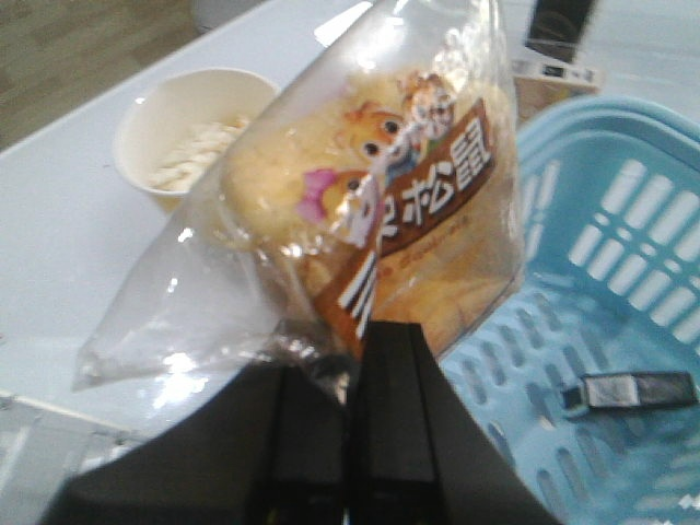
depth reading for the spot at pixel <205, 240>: 12 centimetres
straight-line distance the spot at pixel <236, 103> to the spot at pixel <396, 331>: 33 centimetres
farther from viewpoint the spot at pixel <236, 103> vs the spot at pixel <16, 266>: the spot at pixel <16, 266>
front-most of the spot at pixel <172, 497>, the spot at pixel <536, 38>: the spot at pixel <172, 497>
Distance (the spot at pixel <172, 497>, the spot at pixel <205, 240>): 6 centimetres
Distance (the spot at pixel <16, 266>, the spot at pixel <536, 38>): 56 centimetres
